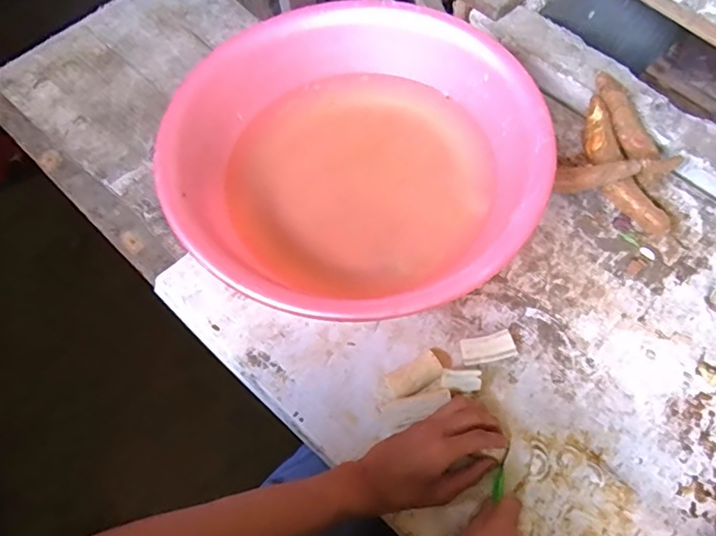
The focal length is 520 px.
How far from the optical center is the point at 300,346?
0.578 m

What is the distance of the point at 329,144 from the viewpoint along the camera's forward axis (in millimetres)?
680

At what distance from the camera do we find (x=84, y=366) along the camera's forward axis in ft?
3.676

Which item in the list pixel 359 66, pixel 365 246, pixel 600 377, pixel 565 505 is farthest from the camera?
pixel 359 66

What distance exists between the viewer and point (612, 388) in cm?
53.3

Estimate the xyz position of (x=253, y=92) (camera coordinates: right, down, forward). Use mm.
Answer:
(-131, -220, 676)

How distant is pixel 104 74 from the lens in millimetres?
803

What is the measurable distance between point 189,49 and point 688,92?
130.4 centimetres

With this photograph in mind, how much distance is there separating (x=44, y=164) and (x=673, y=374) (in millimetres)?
819

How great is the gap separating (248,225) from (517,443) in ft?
1.283

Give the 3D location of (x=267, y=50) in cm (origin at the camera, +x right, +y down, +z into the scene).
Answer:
(-10.9, -26.7, 65.9)

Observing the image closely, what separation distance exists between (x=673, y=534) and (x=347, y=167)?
0.534 m

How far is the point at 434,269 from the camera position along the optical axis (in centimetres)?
58.9

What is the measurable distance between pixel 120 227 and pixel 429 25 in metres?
0.459

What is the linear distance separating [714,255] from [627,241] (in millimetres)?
102

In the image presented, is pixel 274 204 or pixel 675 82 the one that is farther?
pixel 675 82

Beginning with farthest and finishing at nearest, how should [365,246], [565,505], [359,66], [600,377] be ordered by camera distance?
1. [359,66]
2. [365,246]
3. [600,377]
4. [565,505]

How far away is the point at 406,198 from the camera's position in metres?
0.642

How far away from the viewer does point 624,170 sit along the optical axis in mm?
596

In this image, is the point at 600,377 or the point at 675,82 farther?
the point at 675,82

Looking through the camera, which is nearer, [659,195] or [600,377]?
[600,377]

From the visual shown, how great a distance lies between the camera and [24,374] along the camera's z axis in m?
1.105

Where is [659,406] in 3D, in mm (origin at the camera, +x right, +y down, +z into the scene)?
(318, 146, 521)
